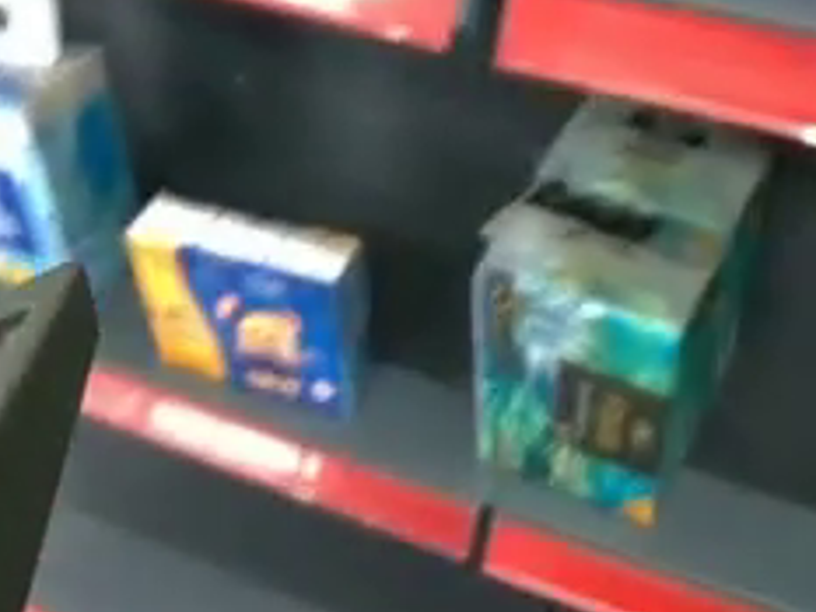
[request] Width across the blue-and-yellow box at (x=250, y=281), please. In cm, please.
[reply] 15.6 centimetres
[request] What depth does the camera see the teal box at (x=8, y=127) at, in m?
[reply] 0.769 metres
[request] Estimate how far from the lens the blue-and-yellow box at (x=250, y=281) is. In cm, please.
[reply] 74.4 centimetres
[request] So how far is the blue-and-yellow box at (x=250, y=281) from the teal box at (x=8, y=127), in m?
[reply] 0.199 metres
